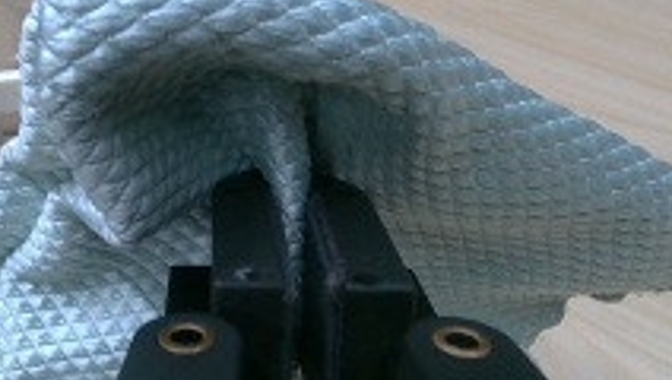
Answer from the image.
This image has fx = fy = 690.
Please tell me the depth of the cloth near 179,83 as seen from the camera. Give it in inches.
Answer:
Roughly 3.3 inches from the viewpoint.
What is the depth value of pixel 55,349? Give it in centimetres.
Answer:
The camera is 9.4 centimetres from pixel 55,349.
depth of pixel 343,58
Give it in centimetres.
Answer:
That's 8.3 centimetres.
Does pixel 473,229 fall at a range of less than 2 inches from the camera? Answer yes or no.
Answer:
No.
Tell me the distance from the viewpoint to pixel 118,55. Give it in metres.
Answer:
It's roughly 0.077 metres from the lens.
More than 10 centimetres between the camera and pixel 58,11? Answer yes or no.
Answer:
No.
